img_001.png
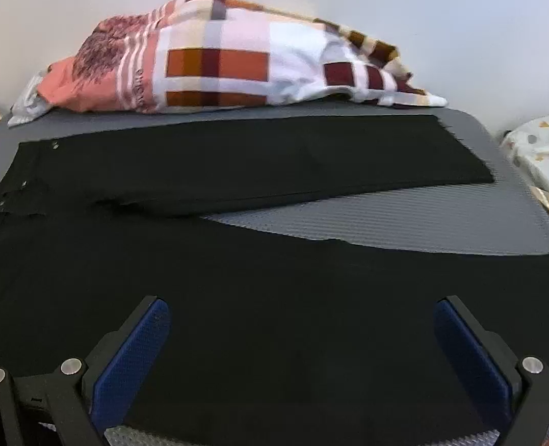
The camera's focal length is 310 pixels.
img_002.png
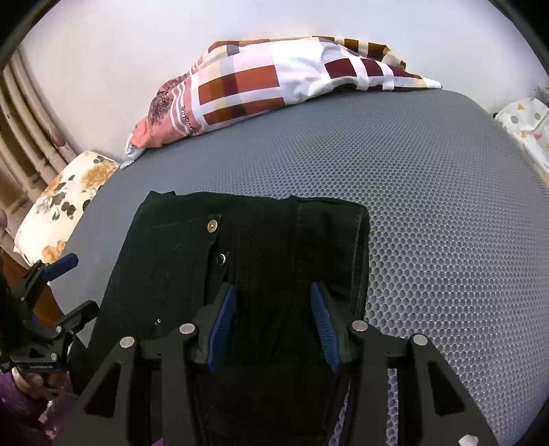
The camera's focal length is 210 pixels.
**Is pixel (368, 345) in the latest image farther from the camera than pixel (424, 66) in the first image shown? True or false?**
False.

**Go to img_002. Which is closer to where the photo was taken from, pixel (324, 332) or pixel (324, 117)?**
pixel (324, 332)

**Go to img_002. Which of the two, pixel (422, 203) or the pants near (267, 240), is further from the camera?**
pixel (422, 203)

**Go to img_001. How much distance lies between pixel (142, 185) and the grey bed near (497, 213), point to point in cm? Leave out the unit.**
43

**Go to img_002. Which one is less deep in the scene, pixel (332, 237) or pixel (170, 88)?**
pixel (332, 237)

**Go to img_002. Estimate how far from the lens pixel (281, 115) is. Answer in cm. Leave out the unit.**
34

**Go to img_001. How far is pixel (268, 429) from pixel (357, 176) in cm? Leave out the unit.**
29

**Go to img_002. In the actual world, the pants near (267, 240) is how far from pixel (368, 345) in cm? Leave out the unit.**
8

